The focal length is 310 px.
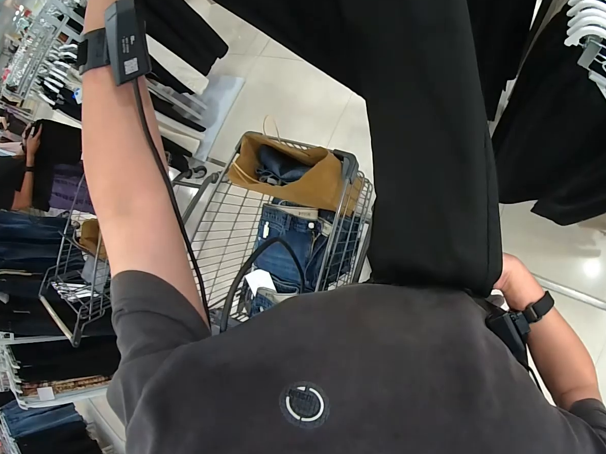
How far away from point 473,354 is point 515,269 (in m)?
0.17

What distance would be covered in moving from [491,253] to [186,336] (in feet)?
1.10

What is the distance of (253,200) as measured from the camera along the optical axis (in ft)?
3.59

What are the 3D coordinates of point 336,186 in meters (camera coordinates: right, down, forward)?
(0.086, -0.105, 0.803)

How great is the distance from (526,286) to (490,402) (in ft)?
0.76

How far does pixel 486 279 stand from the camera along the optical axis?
344mm

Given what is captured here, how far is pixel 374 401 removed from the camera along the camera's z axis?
19.5 cm

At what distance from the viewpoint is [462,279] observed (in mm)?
351

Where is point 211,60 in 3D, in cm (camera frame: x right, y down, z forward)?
(-60.6, -95.1, 161.2)

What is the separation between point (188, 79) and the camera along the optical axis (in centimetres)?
152.7

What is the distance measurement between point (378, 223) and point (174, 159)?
1.65m

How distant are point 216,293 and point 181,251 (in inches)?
31.78

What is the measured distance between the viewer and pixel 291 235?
3.187 feet

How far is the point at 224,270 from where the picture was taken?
1042 mm

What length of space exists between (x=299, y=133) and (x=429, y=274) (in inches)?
63.40

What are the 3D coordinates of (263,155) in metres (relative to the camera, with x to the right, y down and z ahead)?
(-0.120, -0.203, 0.883)

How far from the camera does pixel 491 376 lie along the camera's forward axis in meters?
0.21

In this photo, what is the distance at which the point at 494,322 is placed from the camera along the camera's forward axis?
1.086ft
